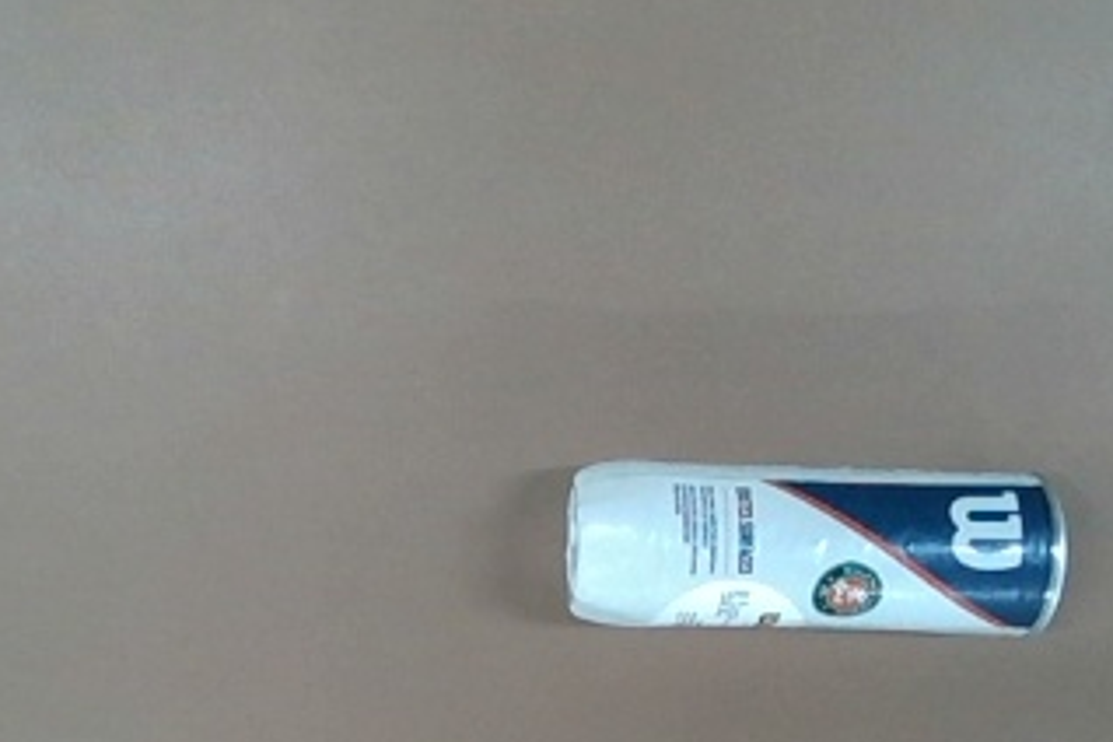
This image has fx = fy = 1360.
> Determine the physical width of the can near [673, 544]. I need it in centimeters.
7.0 cm
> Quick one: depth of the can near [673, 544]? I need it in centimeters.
58.2 cm
